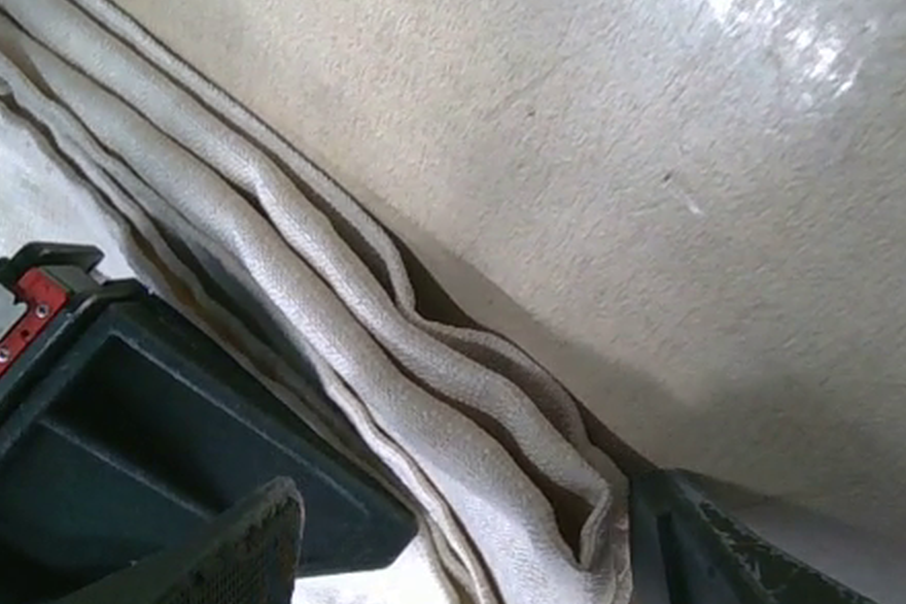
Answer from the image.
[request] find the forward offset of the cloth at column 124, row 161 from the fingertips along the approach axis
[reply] 8.4 cm
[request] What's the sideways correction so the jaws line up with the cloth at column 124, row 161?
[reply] left 8.4 cm
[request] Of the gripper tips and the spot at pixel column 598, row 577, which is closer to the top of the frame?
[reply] the gripper tips
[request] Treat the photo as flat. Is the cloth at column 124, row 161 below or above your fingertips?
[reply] above
